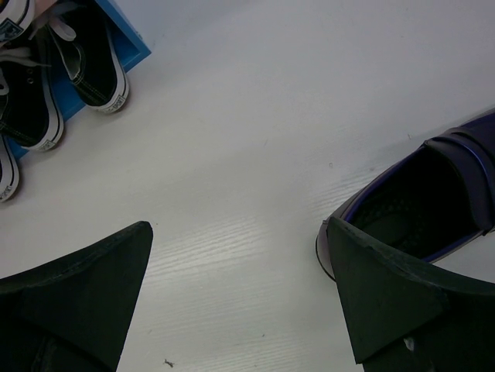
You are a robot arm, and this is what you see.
Prompt: Looking at the gripper, is the dark purple loafer at pixel (430, 204) off to its left or its right?
Response: right

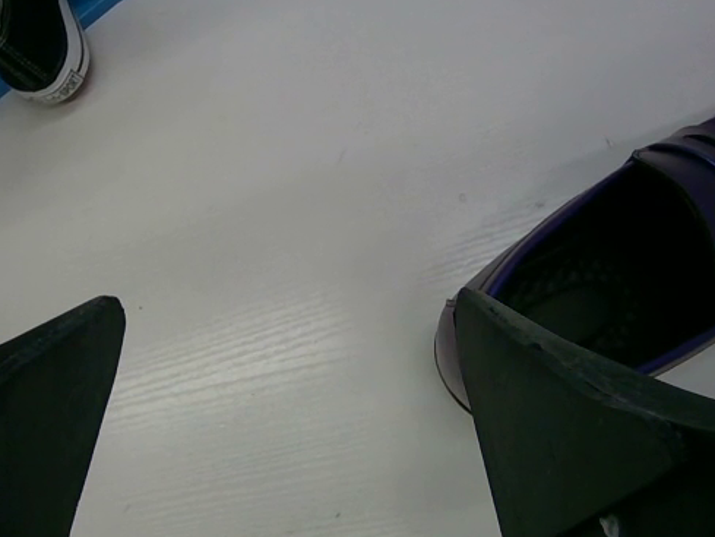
Prompt: Looking at the gripper, is the dark purple loafer at pixel (649, 267) off to its left or its right?
Response: right

